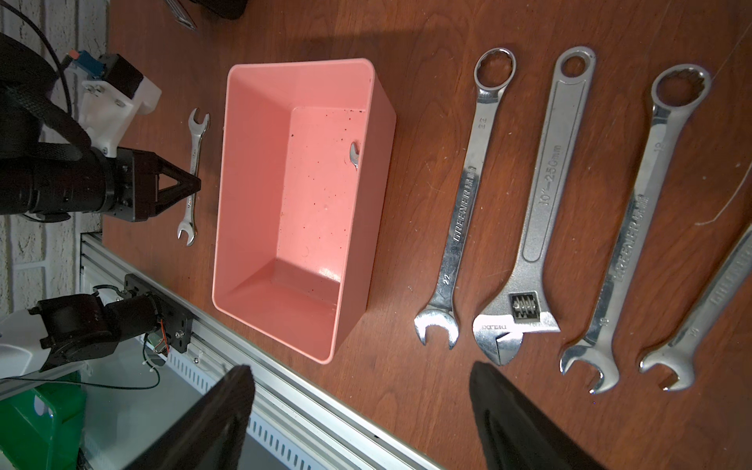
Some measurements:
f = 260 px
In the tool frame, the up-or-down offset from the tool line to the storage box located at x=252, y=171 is 1.6 cm up.
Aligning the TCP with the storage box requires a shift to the left.
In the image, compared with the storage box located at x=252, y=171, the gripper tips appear lower.
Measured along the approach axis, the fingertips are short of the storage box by 21.9 cm.
